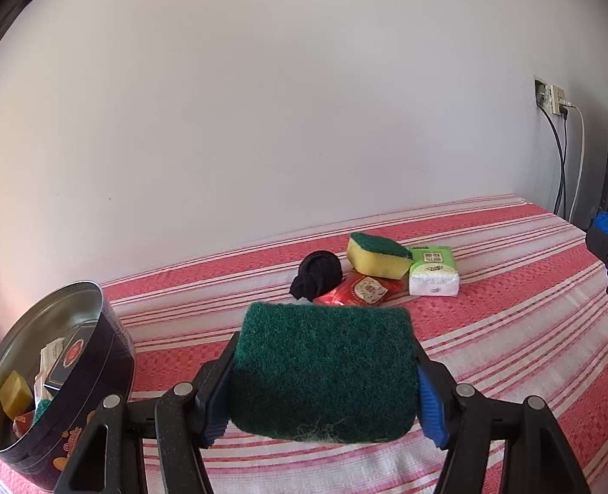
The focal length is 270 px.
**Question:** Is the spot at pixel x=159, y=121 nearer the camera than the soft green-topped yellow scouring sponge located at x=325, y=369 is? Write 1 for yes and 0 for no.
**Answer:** 0

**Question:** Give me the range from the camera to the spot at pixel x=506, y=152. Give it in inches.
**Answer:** The distance between the lens and the spot at pixel x=506, y=152 is 16.8 inches.

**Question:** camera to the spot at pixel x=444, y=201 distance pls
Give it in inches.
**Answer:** The distance between the lens and the spot at pixel x=444, y=201 is 17.8 inches.

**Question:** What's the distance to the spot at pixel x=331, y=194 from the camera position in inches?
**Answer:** The z-distance from the camera to the spot at pixel x=331, y=194 is 16.0 inches.

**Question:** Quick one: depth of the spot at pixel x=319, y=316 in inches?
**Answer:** From the lens, the spot at pixel x=319, y=316 is about 3.9 inches away.

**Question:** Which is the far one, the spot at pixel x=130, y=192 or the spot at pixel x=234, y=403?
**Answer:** Ranking the spot at pixel x=130, y=192 and the spot at pixel x=234, y=403 by depth, the farther comes out as the spot at pixel x=130, y=192.

